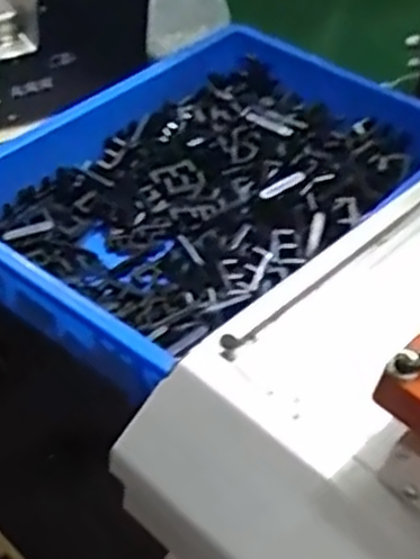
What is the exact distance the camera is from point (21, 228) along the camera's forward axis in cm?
64.9

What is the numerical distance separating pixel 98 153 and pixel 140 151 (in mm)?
40

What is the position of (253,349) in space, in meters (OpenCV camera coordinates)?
(0.024, 0.038, 0.423)

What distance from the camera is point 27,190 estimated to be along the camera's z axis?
27.53 inches

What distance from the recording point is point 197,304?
61.8 cm

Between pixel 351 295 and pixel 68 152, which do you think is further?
pixel 68 152

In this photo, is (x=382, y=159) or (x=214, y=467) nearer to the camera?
(x=214, y=467)

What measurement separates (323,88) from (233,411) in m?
0.526

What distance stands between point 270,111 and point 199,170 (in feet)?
0.321

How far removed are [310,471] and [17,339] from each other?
1.254m

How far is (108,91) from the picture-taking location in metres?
0.724

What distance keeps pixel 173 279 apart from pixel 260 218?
98mm

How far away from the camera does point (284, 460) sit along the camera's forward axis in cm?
37.8

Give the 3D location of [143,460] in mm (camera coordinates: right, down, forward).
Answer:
(-35, 95, 400)

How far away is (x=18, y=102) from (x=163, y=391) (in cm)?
50.7

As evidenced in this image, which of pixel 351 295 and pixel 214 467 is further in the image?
pixel 351 295

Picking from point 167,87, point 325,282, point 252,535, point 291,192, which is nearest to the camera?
point 252,535

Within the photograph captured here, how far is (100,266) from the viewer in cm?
65.8

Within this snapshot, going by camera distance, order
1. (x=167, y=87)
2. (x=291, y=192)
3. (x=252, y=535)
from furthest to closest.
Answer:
(x=167, y=87), (x=291, y=192), (x=252, y=535)

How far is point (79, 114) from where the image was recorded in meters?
0.708

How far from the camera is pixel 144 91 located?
2.500 feet

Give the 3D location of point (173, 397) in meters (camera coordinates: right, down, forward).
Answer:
(-0.019, 0.061, 0.397)

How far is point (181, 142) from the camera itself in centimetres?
74.6
